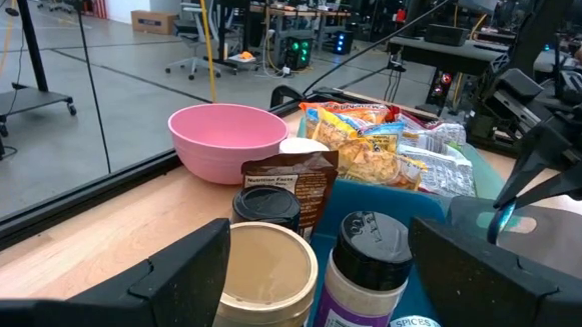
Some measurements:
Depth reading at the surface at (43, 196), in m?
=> 1.71 m
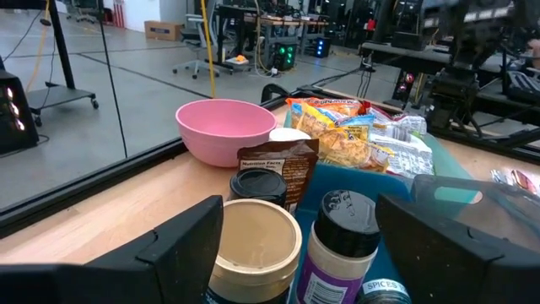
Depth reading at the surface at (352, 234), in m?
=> 0.17 m
